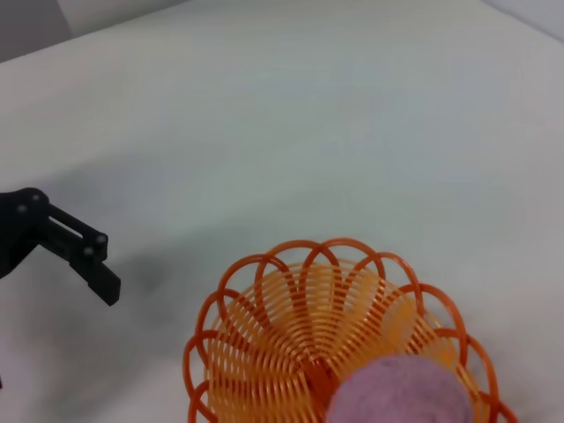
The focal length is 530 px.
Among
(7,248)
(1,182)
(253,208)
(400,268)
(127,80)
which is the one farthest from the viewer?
(127,80)

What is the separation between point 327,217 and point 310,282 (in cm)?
8.3

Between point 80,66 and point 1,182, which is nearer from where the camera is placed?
point 1,182

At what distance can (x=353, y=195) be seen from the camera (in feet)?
1.242

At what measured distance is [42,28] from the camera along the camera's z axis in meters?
0.692

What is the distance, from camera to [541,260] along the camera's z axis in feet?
1.026

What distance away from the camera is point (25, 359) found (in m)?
0.320

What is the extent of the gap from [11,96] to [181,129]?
0.753 ft

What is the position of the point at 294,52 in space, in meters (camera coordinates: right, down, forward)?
(0.007, -0.164, 0.548)

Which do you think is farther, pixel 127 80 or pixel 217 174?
pixel 127 80

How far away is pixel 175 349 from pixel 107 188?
6.94 inches

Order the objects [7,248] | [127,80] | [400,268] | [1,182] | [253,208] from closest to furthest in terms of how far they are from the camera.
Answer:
[7,248] → [400,268] → [253,208] → [1,182] → [127,80]

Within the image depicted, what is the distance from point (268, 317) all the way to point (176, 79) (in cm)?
33.6

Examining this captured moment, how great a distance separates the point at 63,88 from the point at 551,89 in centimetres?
47.2

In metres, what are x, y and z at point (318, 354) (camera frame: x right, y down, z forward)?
(0.016, 0.075, 0.281)

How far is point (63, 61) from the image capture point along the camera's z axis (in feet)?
2.039

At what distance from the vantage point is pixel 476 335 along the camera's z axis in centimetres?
28.5

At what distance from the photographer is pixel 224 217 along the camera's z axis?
384 millimetres

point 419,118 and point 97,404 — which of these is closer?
point 97,404

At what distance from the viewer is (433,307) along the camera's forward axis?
0.301m

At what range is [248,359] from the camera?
277 millimetres

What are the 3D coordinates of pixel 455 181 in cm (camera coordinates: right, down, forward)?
(11.6, -2.2, 37.3)

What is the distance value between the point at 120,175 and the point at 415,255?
0.250 m
